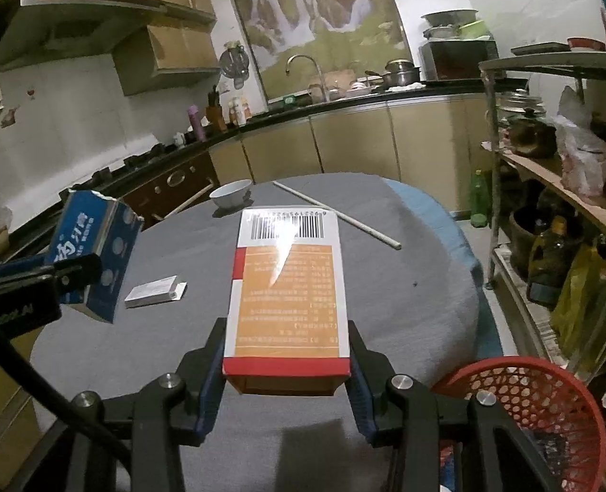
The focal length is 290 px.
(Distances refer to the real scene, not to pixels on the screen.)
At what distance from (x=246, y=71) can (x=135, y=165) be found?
4.104 ft

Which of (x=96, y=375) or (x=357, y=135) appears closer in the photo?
(x=96, y=375)

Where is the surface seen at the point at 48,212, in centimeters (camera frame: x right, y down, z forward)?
(-112.1, -15.3, 92.2)

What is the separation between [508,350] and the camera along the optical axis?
77.0 cm

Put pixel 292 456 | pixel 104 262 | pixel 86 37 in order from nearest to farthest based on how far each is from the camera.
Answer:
pixel 104 262 < pixel 292 456 < pixel 86 37

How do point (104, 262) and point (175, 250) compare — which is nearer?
point (104, 262)

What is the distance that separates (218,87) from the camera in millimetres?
1959

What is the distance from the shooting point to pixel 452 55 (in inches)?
47.93

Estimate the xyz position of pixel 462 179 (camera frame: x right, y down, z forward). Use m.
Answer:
(0.900, -0.368, 1.431)

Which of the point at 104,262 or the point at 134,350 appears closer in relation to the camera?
the point at 104,262

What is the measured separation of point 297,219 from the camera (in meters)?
0.131

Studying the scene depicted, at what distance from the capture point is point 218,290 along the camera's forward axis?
1.385 ft

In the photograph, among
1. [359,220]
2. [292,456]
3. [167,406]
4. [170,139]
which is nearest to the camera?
[167,406]

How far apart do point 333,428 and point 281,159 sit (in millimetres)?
1561

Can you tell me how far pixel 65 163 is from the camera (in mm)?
1026

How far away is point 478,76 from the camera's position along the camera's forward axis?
48.88 inches

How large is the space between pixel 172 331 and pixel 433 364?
0.324 metres

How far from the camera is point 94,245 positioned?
0.153m

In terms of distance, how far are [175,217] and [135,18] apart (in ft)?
3.877

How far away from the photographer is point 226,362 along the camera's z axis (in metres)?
0.090

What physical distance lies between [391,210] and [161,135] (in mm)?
1757

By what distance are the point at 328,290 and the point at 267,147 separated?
161.3 cm

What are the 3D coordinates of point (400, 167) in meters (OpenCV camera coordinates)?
(0.532, -0.425, 1.488)
